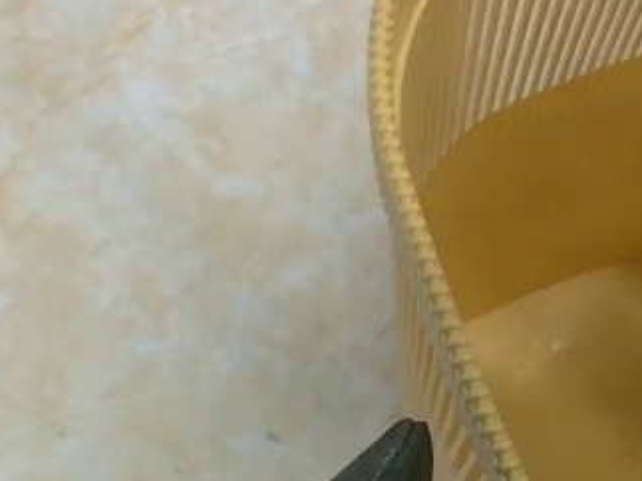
- depth at the point at (229, 154) (centimetres): 49
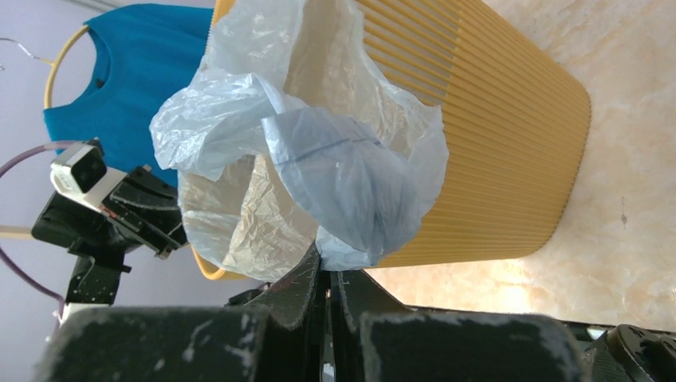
- depth at the point at (630, 363) (centimetres): 16
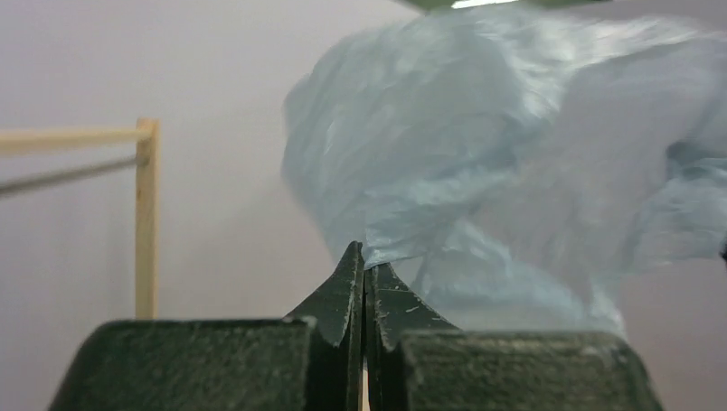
- depth at the point at (68, 247) (centimetres): 59
